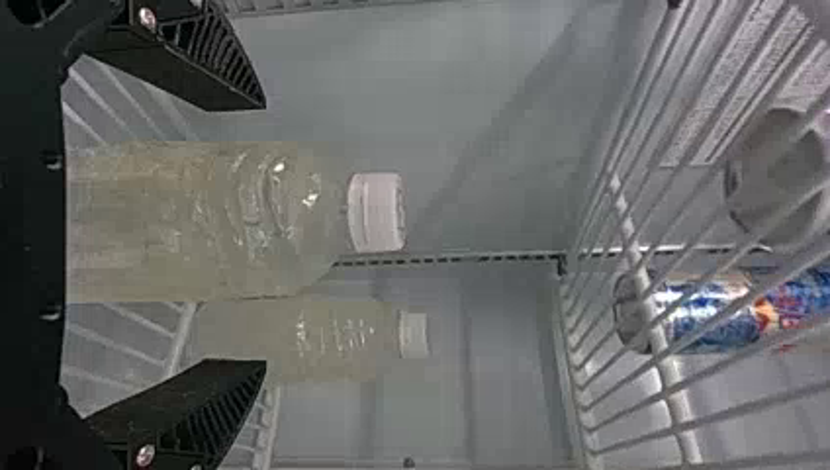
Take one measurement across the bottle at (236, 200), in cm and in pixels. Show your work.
Real span ≈ 5.5 cm
Edge pixels: (236, 143), (236, 296)
Span in the image = 296 − 143 = 153 px
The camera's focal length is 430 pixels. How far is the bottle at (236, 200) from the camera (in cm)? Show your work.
Distance from the camera = focal length × real span / span in the image = 430 × 5.5 / 153 = 15.5 cm
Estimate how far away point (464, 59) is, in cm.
23.8
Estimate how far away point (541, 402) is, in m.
0.397
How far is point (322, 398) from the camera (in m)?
0.413
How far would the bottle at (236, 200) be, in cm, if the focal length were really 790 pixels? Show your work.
Distance from the camera = focal length × real span / span in the image = 790 × 5.5 / 153 = 28.4 cm
